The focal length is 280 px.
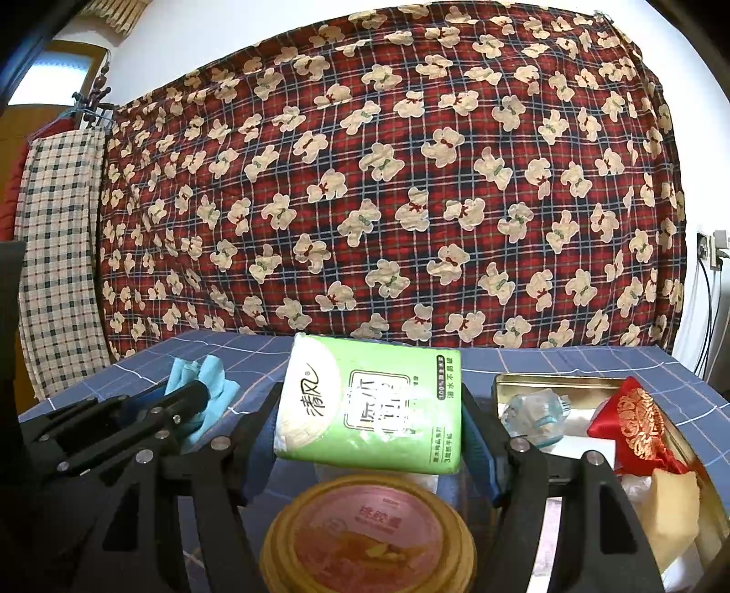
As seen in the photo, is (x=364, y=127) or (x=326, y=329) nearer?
(x=364, y=127)

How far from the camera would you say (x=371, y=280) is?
49.4 centimetres

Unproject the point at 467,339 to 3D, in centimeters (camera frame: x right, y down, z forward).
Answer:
(18.7, 4.8, 50.6)

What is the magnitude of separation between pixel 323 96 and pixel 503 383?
1.904ft

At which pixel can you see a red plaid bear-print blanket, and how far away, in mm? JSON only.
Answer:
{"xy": [388, 192], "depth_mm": 440}

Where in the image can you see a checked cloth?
(55, 274)

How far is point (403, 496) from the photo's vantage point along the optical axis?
13.5 centimetres

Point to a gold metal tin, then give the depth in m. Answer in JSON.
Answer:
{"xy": [570, 381], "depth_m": 0.249}

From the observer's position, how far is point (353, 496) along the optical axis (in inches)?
5.36

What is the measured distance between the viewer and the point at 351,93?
0.419m

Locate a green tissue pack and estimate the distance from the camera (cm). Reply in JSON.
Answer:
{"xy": [365, 406], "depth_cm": 9.3}

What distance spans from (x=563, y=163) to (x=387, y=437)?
1.840 ft

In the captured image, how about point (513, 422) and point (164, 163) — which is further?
point (164, 163)

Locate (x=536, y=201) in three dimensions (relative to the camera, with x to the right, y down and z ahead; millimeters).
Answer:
(300, -201, 405)

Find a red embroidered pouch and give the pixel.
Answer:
[634, 424]

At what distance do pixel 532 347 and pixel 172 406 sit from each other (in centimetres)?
56.1

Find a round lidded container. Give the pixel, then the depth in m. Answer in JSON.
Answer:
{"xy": [370, 538], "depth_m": 0.107}

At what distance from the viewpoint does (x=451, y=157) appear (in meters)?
0.404

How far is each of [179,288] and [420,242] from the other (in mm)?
619

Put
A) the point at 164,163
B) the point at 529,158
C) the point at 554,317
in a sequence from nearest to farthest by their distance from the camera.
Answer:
the point at 529,158, the point at 554,317, the point at 164,163

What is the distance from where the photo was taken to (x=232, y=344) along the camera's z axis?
1.725 feet

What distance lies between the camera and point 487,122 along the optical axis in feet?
1.214

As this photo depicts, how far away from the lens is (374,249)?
18.75 inches
